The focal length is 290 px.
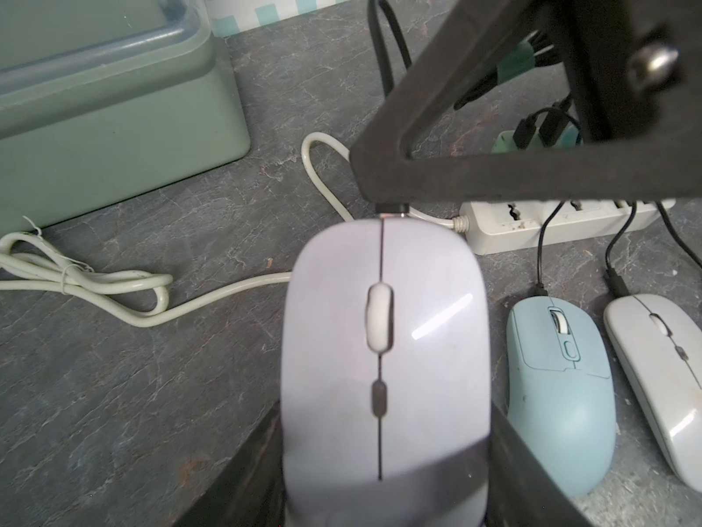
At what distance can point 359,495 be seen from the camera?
7.4 centimetres

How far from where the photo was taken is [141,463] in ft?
0.69

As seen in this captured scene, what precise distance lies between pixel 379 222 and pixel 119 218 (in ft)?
1.00

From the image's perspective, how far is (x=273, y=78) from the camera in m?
0.35

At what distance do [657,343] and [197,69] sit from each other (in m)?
0.35

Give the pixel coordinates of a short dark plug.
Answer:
(392, 211)

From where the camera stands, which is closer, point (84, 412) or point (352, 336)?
point (352, 336)

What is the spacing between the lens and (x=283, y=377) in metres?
0.08

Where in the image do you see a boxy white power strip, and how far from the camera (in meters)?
(528, 226), 0.208 meters

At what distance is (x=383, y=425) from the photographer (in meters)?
0.07

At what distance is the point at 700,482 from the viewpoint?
0.15 m

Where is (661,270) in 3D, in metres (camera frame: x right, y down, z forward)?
(0.250, 0.006, 0.210)

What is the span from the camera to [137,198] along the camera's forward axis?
0.987ft

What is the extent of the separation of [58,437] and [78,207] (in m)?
0.17

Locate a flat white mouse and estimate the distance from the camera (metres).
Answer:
(678, 392), 0.158 metres

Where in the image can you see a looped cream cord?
(140, 314)

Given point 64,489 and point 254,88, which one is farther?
point 254,88

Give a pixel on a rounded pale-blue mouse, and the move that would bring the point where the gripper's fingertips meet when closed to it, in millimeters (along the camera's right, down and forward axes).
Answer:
[560, 402], offset (109, 27, 62)

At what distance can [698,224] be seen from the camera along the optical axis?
219 mm

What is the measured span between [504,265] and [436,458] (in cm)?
19.5

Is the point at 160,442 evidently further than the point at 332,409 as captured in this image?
Yes

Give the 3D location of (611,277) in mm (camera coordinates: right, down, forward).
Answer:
(205, 11, 210)
